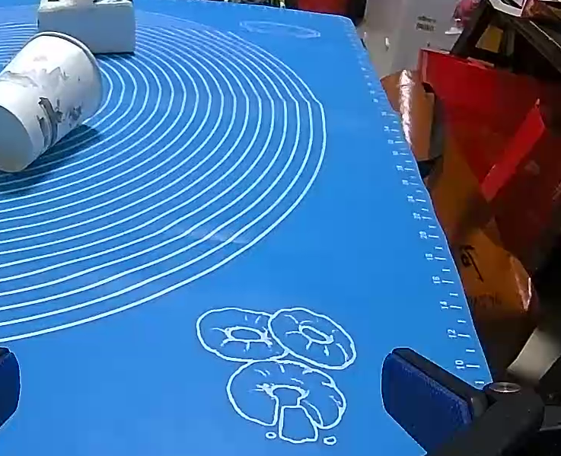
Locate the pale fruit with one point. not in frame
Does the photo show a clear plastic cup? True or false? false
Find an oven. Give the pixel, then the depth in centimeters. not in the image
Give a pixel on a white printed cup, and its distance along the optical axis in centimeters. (36, 111), 30 cm
